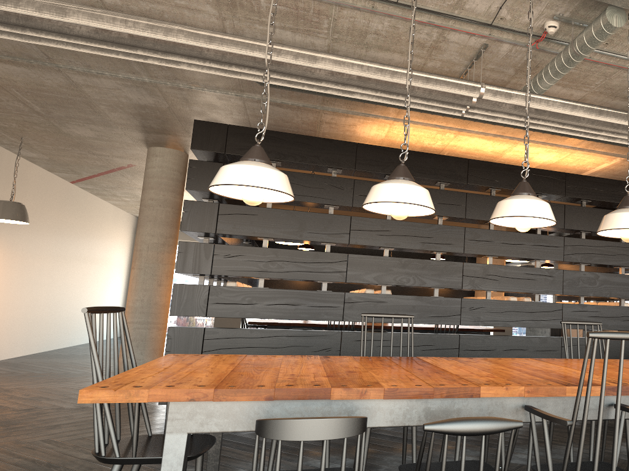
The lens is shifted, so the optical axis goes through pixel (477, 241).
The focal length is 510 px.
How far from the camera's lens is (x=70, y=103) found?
218 inches

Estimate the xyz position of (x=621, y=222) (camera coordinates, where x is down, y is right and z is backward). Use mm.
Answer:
(-101, 799, -2809)

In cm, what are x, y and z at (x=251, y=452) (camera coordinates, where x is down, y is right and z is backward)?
(152, -160, -365)

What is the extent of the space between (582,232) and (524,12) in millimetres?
3187

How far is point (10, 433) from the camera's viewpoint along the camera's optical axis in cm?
386

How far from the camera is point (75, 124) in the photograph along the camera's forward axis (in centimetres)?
621

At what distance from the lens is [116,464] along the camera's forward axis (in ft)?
6.40

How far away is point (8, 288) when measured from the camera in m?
7.82

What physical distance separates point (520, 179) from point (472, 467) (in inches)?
164

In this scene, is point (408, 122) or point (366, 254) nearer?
point (408, 122)

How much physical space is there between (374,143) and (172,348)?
3217mm

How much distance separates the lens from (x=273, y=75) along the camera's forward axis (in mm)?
3749

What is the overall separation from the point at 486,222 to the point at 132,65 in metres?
3.67

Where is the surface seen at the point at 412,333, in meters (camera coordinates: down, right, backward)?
(0.62, -0.43, -3.44)

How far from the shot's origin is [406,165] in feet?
17.8

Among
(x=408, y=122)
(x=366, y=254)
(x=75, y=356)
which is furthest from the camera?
(x=366, y=254)

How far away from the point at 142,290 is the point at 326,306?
3400mm

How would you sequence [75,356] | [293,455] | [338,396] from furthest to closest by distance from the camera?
[75,356] > [293,455] > [338,396]

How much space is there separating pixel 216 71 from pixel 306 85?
0.63m

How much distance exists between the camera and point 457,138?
609 cm

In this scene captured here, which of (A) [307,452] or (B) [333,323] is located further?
(B) [333,323]

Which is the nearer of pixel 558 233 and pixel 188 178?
pixel 188 178

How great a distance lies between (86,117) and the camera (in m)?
5.93
